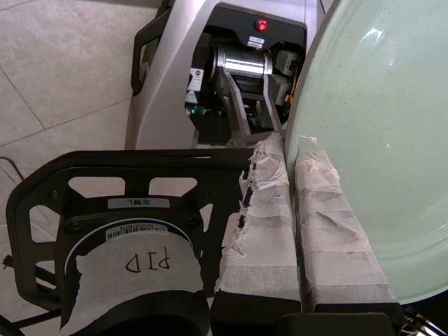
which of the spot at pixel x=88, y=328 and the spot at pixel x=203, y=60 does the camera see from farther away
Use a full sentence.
Between the spot at pixel x=88, y=328 and the spot at pixel x=203, y=60, the more distant from the lens is the spot at pixel x=203, y=60.

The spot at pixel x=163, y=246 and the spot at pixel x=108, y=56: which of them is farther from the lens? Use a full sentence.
Of the spot at pixel x=163, y=246 and the spot at pixel x=108, y=56, the more remote from the camera is the spot at pixel x=108, y=56.

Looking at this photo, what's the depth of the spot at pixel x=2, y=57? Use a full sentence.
Seen from the camera, the spot at pixel x=2, y=57 lies at a depth of 965 millimeters.

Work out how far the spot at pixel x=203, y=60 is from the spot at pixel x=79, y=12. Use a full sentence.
A string stretched from the spot at pixel x=203, y=60 to the spot at pixel x=79, y=12 would measure 369 millimeters.

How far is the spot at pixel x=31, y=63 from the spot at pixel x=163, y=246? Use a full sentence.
The vector from the spot at pixel x=31, y=63 to the spot at pixel x=163, y=246 has a length of 980 millimeters.

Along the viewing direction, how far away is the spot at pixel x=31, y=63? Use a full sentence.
Relative to the camera, the spot at pixel x=31, y=63 sits at a depth of 987 millimeters.

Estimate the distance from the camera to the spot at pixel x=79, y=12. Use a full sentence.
Seen from the camera, the spot at pixel x=79, y=12 lies at a depth of 948 millimeters.

